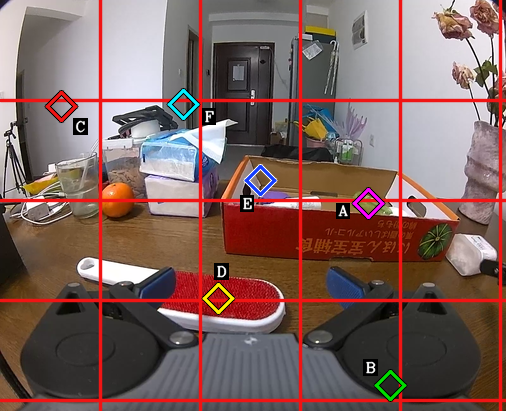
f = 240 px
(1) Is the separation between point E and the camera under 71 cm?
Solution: Yes.
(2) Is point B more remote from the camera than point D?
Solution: No.
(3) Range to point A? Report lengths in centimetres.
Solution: 38.0 cm.
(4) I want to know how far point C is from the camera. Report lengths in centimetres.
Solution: 221.7 cm.
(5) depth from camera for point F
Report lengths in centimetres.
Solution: 293.7 cm.
